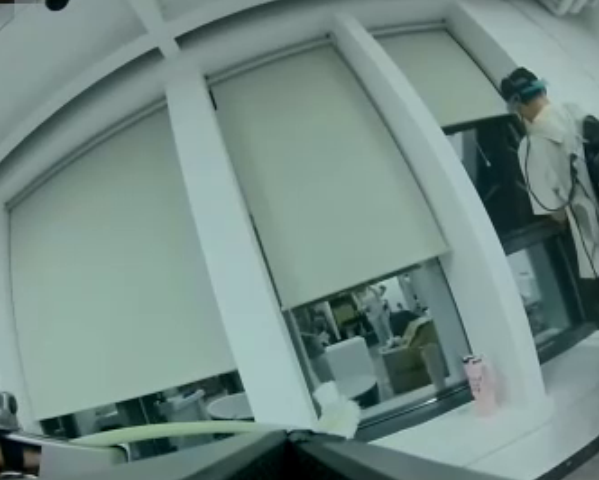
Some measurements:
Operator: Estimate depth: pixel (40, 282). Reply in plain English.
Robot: Pixel (40, 282) sits 1.27 metres from the camera.
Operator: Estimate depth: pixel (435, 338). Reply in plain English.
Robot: Pixel (435, 338) sits 1.20 metres from the camera.
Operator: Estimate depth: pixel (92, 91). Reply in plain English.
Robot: Pixel (92, 91) sits 1.43 metres from the camera.
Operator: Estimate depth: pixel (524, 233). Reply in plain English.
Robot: Pixel (524, 233) sits 1.24 metres from the camera.
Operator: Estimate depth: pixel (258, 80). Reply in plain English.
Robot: Pixel (258, 80) sits 1.50 metres from the camera.
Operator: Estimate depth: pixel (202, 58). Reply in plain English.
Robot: Pixel (202, 58) sits 1.43 metres from the camera.
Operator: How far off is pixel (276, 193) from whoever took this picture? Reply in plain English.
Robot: The depth of pixel (276, 193) is 1.27 metres.
